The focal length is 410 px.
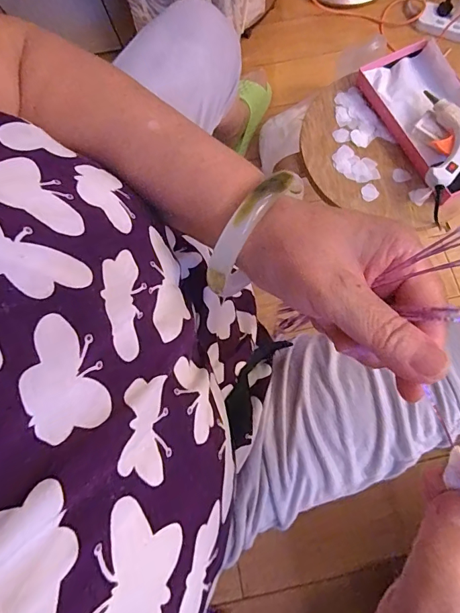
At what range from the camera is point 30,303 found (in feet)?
0.562

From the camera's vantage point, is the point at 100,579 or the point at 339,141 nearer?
the point at 100,579

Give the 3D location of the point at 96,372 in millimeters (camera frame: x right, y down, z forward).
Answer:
(-56, 25, 186)

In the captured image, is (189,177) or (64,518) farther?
(189,177)

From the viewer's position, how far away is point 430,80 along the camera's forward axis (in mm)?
502

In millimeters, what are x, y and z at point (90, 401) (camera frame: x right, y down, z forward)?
(-57, 36, 185)

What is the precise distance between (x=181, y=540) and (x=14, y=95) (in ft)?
0.819

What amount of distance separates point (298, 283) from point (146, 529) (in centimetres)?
12.0

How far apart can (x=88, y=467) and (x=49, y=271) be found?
0.079 metres

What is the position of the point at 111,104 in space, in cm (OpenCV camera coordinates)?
(-7.0, -12.1, 22.7)

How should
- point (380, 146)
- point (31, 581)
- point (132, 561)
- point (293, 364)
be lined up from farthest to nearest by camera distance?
point (380, 146)
point (293, 364)
point (132, 561)
point (31, 581)

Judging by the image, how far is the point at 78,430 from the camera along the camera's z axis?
0.180 m

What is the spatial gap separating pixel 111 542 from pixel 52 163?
0.554 ft

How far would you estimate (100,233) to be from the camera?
0.655ft

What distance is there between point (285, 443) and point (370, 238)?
0.206m

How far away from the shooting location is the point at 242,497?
0.339 meters

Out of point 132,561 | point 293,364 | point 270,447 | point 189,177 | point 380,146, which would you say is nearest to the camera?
point 132,561

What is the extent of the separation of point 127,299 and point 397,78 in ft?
1.752

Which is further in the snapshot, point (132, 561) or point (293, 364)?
point (293, 364)

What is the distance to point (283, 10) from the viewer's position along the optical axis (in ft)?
2.890

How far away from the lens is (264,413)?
345 mm

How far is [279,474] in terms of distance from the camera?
341 mm

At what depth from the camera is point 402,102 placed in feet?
1.683
